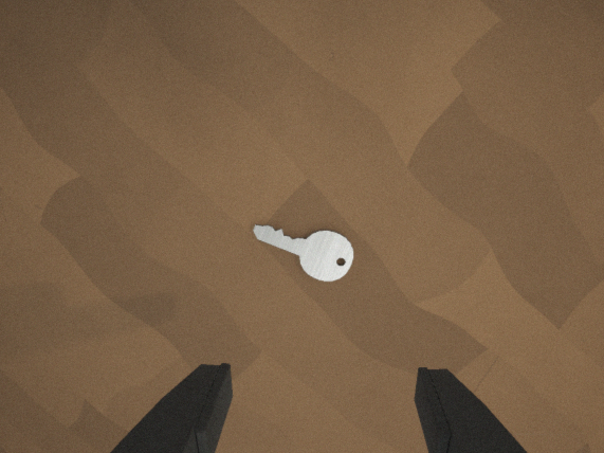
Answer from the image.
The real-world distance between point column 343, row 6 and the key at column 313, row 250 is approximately 4.0 inches.
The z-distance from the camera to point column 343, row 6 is 6.6 inches.
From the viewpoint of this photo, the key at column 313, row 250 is 7.6 inches away.
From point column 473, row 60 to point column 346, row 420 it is 7.2 inches.
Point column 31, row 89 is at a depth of 7.2 inches.
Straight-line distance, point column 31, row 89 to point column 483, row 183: 8.3 inches.
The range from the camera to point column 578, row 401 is 8.4 inches.
